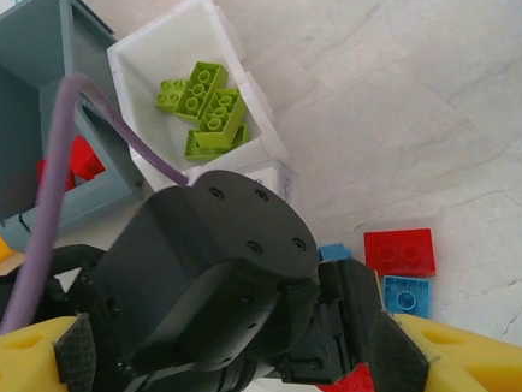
Input: By how much should the gripper move forward to bring its tips level with the small blue brick at (405, 295) (cm)? Just the number.
Output: 19.1
Input: is the small blue brick at (405, 295) left of the jaws
(yes/no)
Output: No
Input: Along the approach vector, what's the offset from the TCP to the lime green lego at (226, 108) (cm)? Just the number.
Output: 36.1
